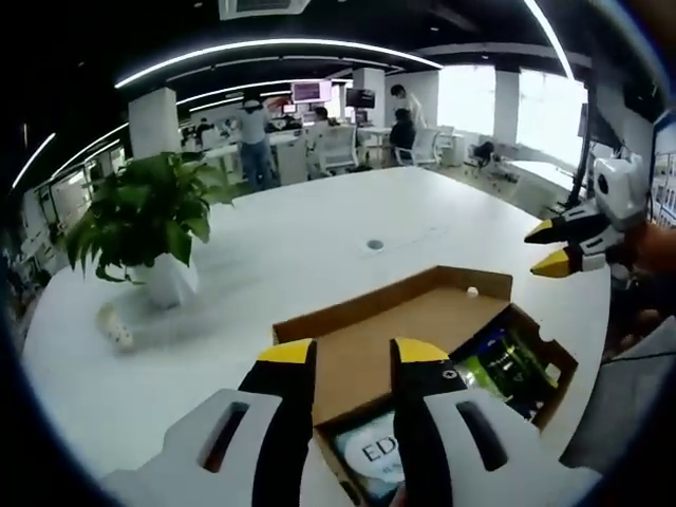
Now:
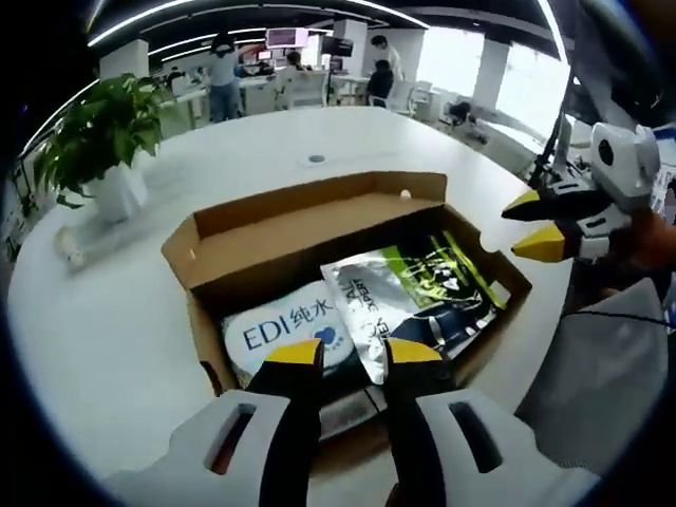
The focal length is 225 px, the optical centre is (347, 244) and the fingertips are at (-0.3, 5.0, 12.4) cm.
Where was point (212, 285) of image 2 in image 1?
[333, 420]
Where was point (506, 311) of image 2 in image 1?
[557, 389]
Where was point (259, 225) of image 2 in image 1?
[343, 335]
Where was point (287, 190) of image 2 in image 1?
[366, 298]
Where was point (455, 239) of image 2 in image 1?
[520, 335]
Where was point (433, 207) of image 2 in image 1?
[503, 310]
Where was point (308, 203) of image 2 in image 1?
[384, 307]
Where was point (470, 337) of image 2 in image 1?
[532, 417]
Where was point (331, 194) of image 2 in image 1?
[403, 295]
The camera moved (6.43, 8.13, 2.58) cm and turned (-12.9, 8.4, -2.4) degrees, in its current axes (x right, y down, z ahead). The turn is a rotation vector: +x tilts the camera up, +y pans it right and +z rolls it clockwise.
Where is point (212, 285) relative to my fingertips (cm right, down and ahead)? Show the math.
Same point in image 1: (333, 420)
Lens distortion: too large to triangulate
Depth ≈ 15.2 cm
Right of the camera ≈ -10.6 cm
Down from the camera ≈ 3.2 cm
Offset = (right, down, depth) - fingertips = (-10.6, 3.2, 15.2) - (-0.3, 5.0, 12.4) = (-10.3, -1.8, 2.8) cm
Between the fingers? no
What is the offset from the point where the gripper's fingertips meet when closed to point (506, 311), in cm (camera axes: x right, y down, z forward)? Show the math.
Same point in image 1: (557, 389)
Lens distortion: too large to triangulate
Depth ≈ 17.9 cm
Right of the camera ≈ 16.2 cm
Down from the camera ≈ 6.8 cm
Offset = (right, down, depth) - fingertips = (16.2, 6.8, 17.9) - (-0.3, 5.0, 12.4) = (16.5, 1.8, 5.5) cm
Between the fingers? no
